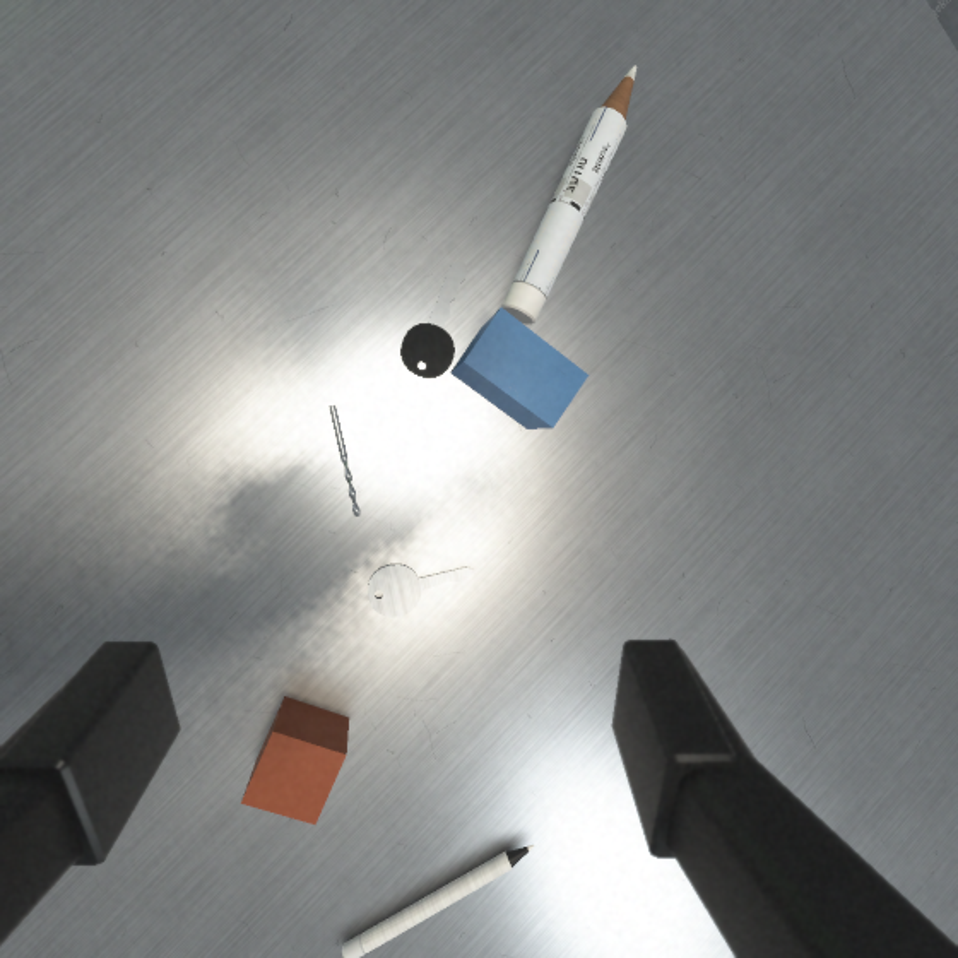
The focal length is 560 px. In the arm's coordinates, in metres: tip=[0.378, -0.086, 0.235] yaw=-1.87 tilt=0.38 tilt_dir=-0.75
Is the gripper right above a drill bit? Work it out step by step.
Drill bit: at (344, 455)
Where the gripper would land: (378, 511)
Gap right in the image ≈ -0.015 m
Gap up in the image ≈ 0.027 m
Image right, in the arm's axes = (cos(yaw), sin(yaw)) = (cos(-1.87), sin(-1.87)) = (-0.295, -0.956)
Image up, in the arm's axes = (-sin(yaw), cos(yaw)) = (0.956, -0.295)
Move = gap right · image right + gap up · image up = -0.015 · (-0.295, -0.956) + 0.027 · (0.956, -0.295) = (0.030, 0.006) m
New position = tip + move = (0.378, -0.086) + (0.030, 0.006) = (0.408, -0.080) m
Distance to move = √(0.030² + 0.006²) = 0.031 m
Lined up (within 0.02 m)? 0.031 ≥ 0.02, so no
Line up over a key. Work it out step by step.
Key: at (406, 587)
Where the gripper would land: (378, 511)
Gap right in the image ≈ 0.013 m
Gap up in the image ≈ -0.036 m
Image right, in the arm's axes = (cos(yaw), sin(yaw)) = (cos(-1.87), sin(-1.87)) = (-0.295, -0.956)
Image up, in the arm's axes = (-sin(yaw), cos(yaw)) = (0.956, -0.295)
Move = gap right · image right + gap up · image up = 0.013 · (-0.295, -0.956) + (-0.036) · (0.956, -0.295) = (-0.038, -0.002) m
New position = tip + move = (0.378, -0.086) + (-0.038, -0.002) = (0.340, -0.088) m
Distance to move = √((-0.038)² + (-0.002)²) = 0.038 m
Already lined up (within 0.02 m)? 0.038 ≥ 0.02, so no
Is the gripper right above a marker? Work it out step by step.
Marker: at (570, 204)
Where the gripper would land: (378, 511)
Gap right in the image ≈ 0.087 m
Gap up in the image ≈ 0.142 m
Image right, in the arm's axes = (cos(yaw), sin(yaw)) = (cos(-1.87), sin(-1.87)) = (-0.295, -0.956)
Image up, in the arm's axes = (-sin(yaw), cos(yaw)) = (0.956, -0.295)
Move = gap right · image right + gap up · image up = 0.087 · (-0.295, -0.956) + 0.142 · (0.956, -0.295) = (0.110, -0.125) m
New position = tip + move = (0.378, -0.086) + (0.110, -0.125) = (0.488, -0.211) m
Distance to move = √(0.110² + (-0.125)²) = 0.167 m
Lined up (within 0.02 m)? 0.167 ≥ 0.02, so no
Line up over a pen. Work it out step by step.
Pen: at (433, 904)
Where the gripper would land: (378, 511)
Gap right in the image ≈ 0.026 m
Gap up in the image ≈ -0.195 m
Image right, in the arm's axes = (cos(yaw), sin(yaw)) = (cos(-1.87), sin(-1.87)) = (-0.295, -0.956)
Image up, in the arm's axes = (-sin(yaw), cos(yaw)) = (0.956, -0.295)
Move = gap right · image right + gap up · image up = 0.026 · (-0.295, -0.956) + (-0.195) · (0.956, -0.295) = (-0.194, 0.033) m
New position = tip + move = (0.378, -0.086) + (-0.194, 0.033) = (0.184, -0.053) m
Distance to move = √((-0.194)² + 0.033²) = 0.197 m
Already lined up (within 0.02 m)? 0.197 ≥ 0.02, so no
